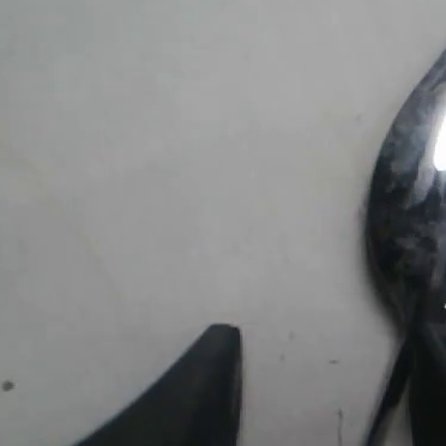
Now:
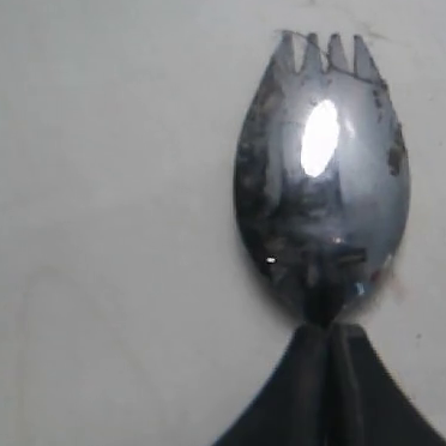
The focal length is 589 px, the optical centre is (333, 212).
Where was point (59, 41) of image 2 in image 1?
out of view
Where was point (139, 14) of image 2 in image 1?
out of view
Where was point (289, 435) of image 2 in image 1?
on the gripper
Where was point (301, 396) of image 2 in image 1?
on the gripper
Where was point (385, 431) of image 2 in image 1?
on the gripper
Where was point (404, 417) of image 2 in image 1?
on the gripper
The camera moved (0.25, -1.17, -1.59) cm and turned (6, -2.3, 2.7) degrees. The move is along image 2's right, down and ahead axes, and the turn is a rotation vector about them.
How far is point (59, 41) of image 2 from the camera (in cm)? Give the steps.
Same point in image 1: out of view, so can't triangulate
Depth by eye ≈ 15.3 cm
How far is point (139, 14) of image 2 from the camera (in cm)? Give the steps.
Same point in image 1: out of view, so can't triangulate
Depth by eye ≈ 15.3 cm
